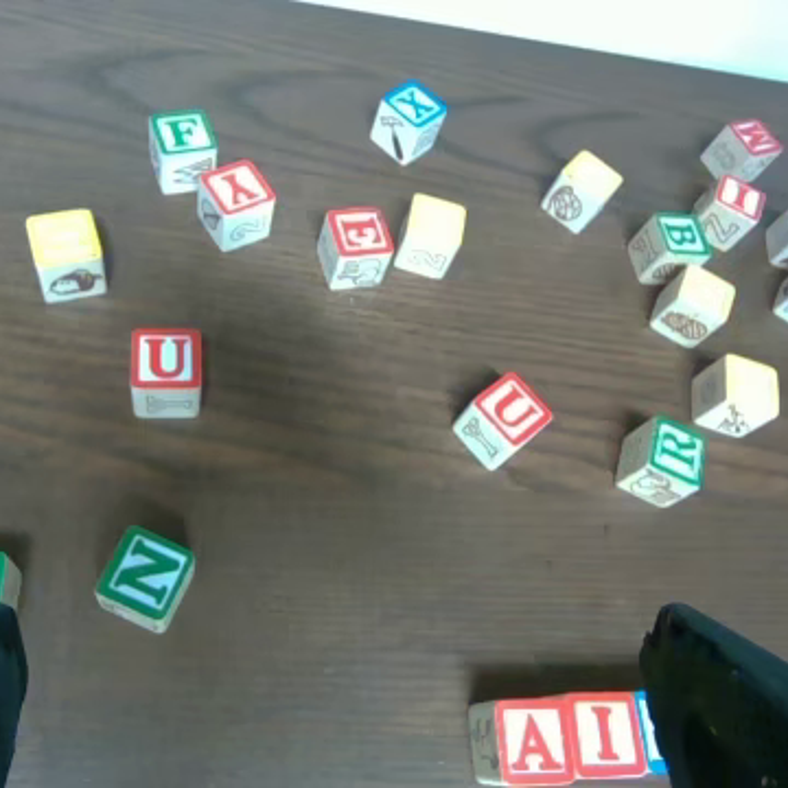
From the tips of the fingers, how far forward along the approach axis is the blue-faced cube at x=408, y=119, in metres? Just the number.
0.370

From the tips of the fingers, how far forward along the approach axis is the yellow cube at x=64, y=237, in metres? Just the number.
0.259

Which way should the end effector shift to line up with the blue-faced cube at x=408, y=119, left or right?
right

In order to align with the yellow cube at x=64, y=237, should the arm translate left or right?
left

